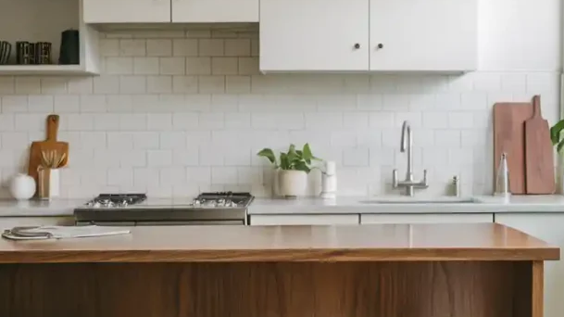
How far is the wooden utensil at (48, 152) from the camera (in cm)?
512.9
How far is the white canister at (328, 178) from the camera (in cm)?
507.4
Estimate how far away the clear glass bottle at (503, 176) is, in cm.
503.5
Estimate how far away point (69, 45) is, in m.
4.941
